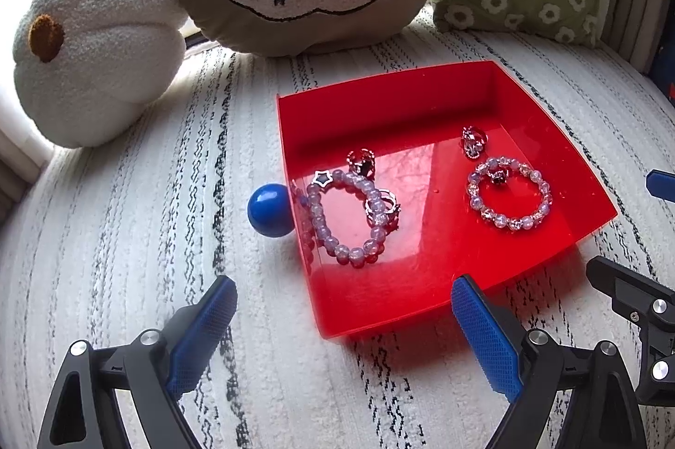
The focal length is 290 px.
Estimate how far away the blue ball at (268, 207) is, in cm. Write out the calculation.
Actual span: about 3.4 cm
Edges: (265, 185), (273, 237)
Apparent span = sqrt((273 - 265)^2 + (237 - 185)^2) = 53 px
Distance from the camera = focal length * actual span / apparent span = 290 * 3.4 / 53 = 18.6 cm
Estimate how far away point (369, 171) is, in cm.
22.3
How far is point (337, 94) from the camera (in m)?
0.219
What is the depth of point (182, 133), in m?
0.298
